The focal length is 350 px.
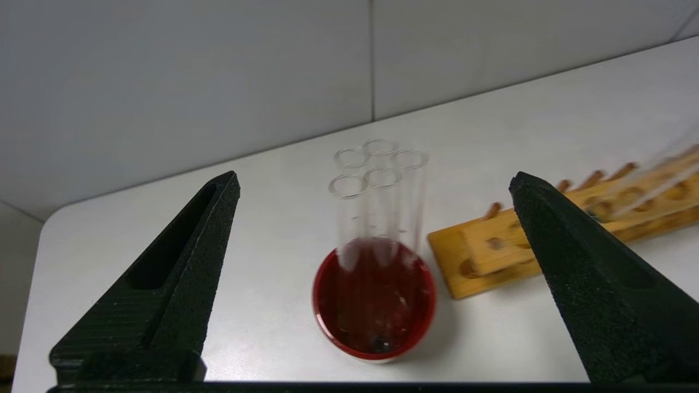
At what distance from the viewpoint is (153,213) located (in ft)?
1.248

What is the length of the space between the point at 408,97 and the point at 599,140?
0.211 m

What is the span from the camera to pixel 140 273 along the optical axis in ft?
0.257

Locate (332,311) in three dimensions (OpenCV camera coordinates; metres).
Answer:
(-0.009, 0.084, 0.250)

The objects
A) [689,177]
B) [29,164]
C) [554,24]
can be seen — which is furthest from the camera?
[554,24]

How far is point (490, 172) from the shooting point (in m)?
0.370

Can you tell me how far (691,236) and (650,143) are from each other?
0.348ft

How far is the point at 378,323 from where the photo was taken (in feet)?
0.832

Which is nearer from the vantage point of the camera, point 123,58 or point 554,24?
point 123,58

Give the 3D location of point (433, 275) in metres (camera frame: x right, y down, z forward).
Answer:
(0.080, 0.075, 0.322)

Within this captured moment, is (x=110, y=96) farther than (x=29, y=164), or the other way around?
(x=29, y=164)

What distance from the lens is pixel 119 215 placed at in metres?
0.382

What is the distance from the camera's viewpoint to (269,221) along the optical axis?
36.4 centimetres

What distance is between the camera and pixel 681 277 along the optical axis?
0.304 m

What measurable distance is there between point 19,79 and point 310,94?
0.231 metres

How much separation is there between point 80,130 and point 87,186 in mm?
90

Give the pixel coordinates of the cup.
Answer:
(374, 297)

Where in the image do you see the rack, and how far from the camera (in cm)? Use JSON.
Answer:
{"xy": [514, 250], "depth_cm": 24.1}

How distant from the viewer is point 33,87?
0.900ft
